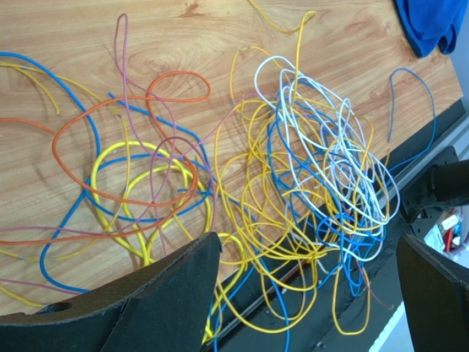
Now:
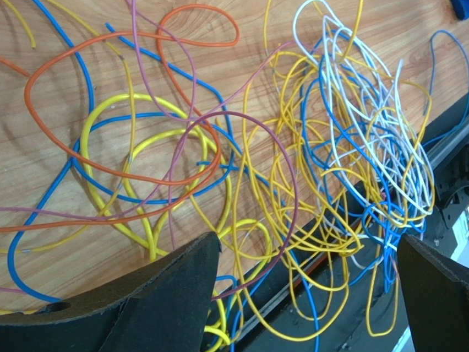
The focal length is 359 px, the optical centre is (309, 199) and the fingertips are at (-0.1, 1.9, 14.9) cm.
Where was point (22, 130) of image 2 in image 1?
[49, 172]
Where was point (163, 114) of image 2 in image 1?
[150, 155]
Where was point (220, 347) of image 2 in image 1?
[206, 343]
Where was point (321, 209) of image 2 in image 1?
[288, 224]
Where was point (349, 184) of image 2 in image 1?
[309, 202]
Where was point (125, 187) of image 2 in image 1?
[124, 210]
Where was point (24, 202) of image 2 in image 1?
[51, 224]
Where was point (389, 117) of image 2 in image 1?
[351, 145]
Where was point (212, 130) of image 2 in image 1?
[192, 165]
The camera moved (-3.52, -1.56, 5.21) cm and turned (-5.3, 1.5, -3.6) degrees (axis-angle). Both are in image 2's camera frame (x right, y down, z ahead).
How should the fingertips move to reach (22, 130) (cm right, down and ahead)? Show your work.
Match in image 1: (49, 172)
Lens distortion: small
With the camera's turn undone = (49, 172) rotated by (5.3, -1.5, 3.6) degrees = (34, 120)
Parallax in x = 34 − 22 = 12 px
Pixels from centre = 34 − 309 = -275 px
Depth = (focal length × move right − pixels from centre × move ahead) ÷ parallax = (359 × (-3.52) − (-275) × 5.21) ÷ 12 = (-1263.68 − (-1432.75)) ÷ 12 = 169.07 ÷ 12 = 14.1 cm
Right of the camera ≈ -11.4 cm
Down from the camera ≈ -2.8 cm
Offset = (right, down, depth) − fingertips = (-11.4, -2.8, 14.1) − (-0.1, 1.9, 14.9) = (-11.3, -4.7, -0.8) cm
Between the fingers? no
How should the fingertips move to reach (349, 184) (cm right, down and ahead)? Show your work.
Match in image 1: (309, 202)
Lens distortion: small
With the camera's turn undone = (309, 202) rotated by (5.3, -1.5, 3.6) degrees = (300, 168)
Parallax in x = 300 − 349 = -49 px
Pixels from centre = 300 − 309 = -9 px
Depth = (focal length × move right − pixels from centre × move ahead) ÷ parallax = (359 × (-3.52) − (-9) × 5.21) ÷ (-49) = (-1263.68 − (-46.89)) ÷ (-49) = -1216.79 ÷ (-49) = 24.8 cm
Right of the camera = (x − centre x) × depth ÷ focal length = (349 − 309) × 24.8 ÷ 359 = 2.8 cm
Down from the camera = (y − centre y) × depth ÷ focal length = (184 − 199) × 24.8 ÷ 359 = -1.0 cm
Offset = (right, down, depth) − fingertips = (2.8, -1.0, 24.8) − (-0.1, 1.9, 14.9) = (2.9, -2.9, 9.9) cm
Between the fingers? no
